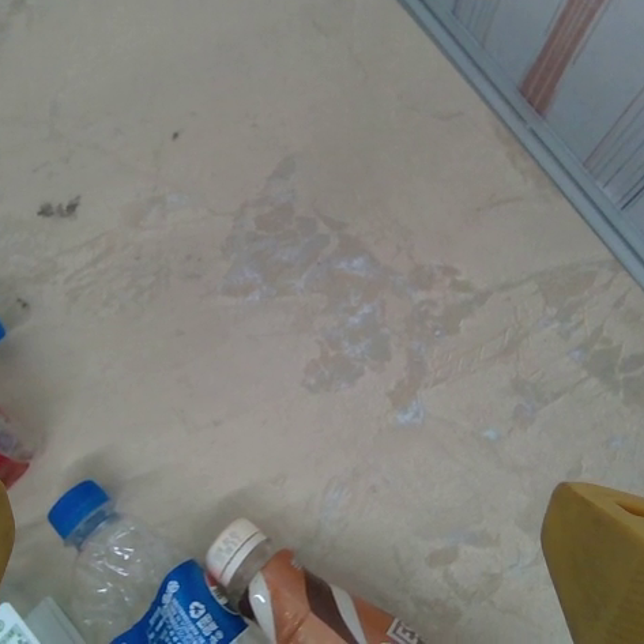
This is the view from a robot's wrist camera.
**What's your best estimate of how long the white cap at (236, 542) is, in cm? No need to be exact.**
Approximately 3 centimetres.

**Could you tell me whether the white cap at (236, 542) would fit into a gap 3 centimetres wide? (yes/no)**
Yes

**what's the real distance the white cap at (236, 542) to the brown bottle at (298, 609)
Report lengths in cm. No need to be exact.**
That's roughly 4 centimetres.

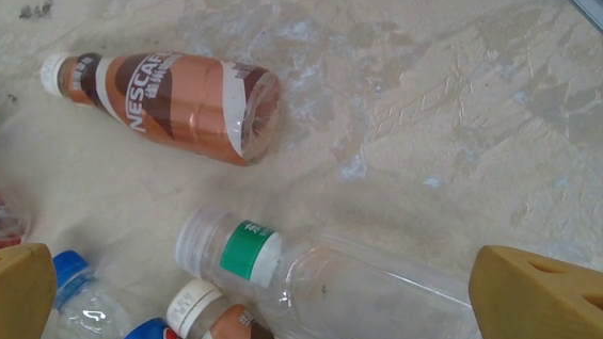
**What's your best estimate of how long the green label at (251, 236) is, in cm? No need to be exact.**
Approximately 3 centimetres.

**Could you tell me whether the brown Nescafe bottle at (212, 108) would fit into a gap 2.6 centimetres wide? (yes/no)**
No

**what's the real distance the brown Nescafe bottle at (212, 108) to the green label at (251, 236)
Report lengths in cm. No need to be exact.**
That's roughly 7 centimetres.

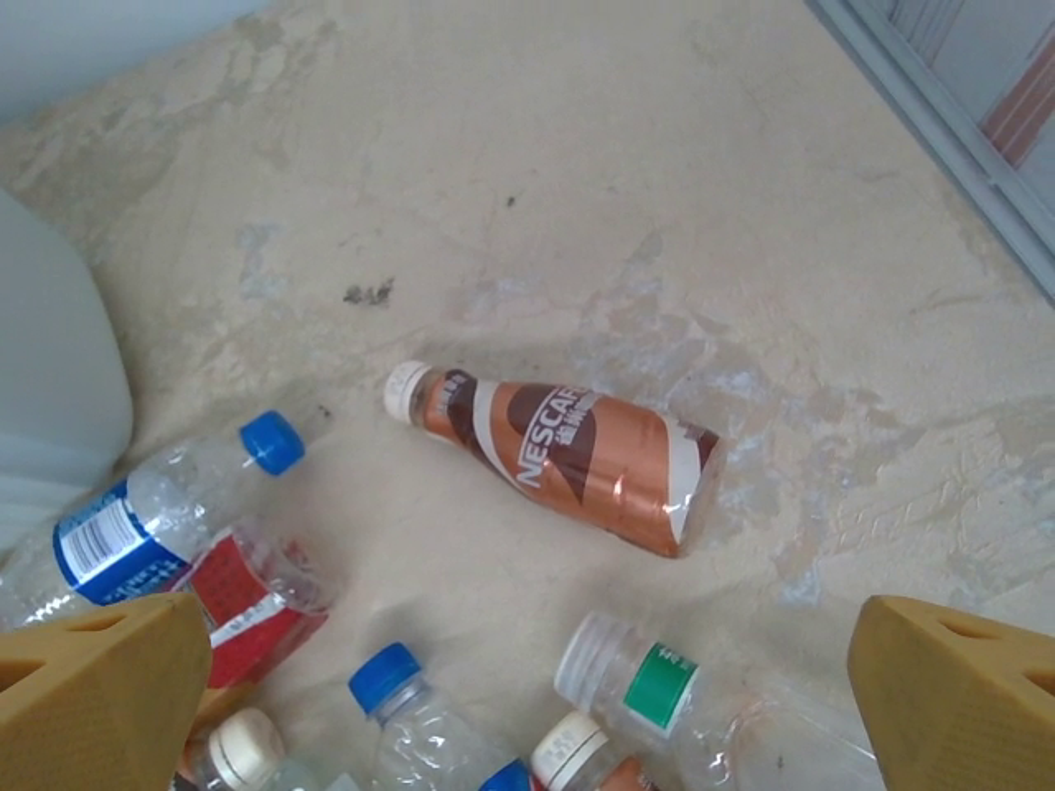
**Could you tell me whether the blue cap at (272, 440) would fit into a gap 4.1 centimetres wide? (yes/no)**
Yes

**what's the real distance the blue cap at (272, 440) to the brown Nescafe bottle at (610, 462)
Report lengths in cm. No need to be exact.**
That's roughly 17 centimetres.

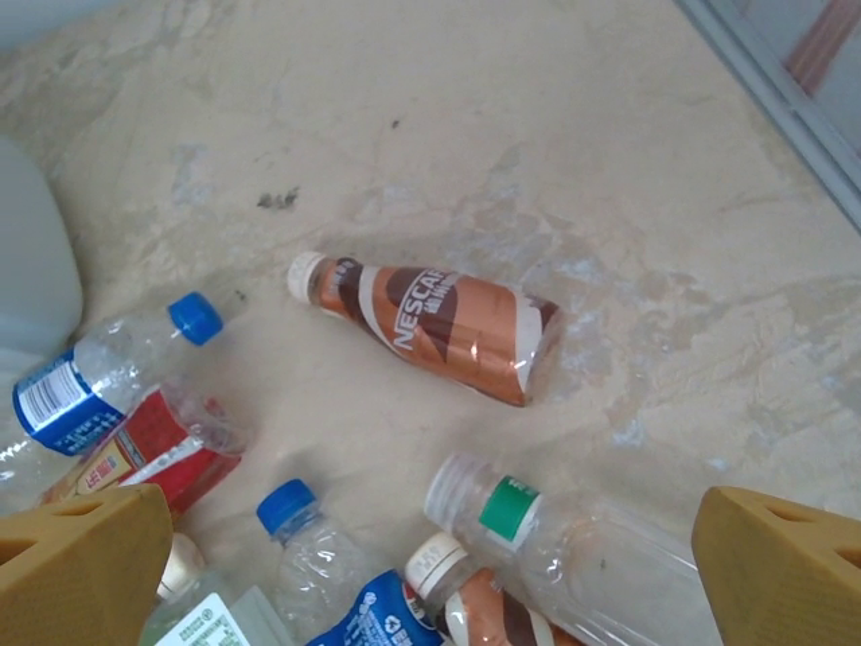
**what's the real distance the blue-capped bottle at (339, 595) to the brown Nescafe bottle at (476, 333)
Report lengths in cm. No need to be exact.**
That's roughly 15 centimetres.

